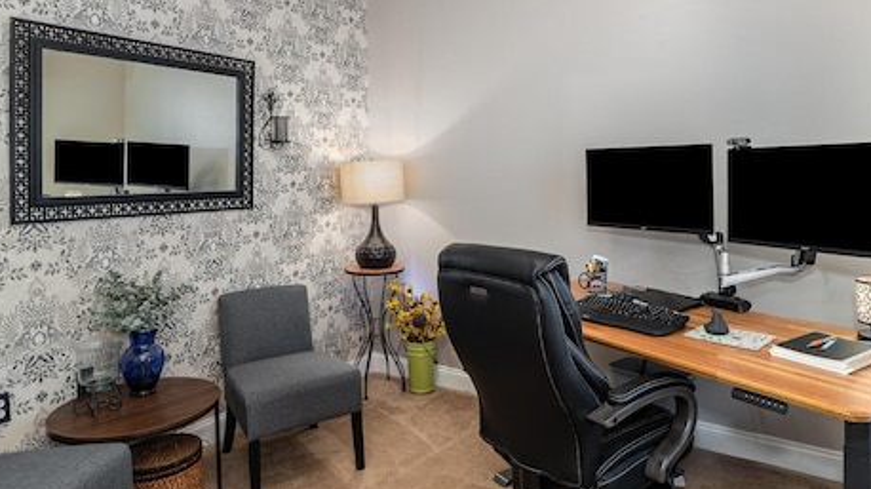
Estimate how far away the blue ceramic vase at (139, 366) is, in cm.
241.2
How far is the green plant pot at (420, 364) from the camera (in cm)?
356.1
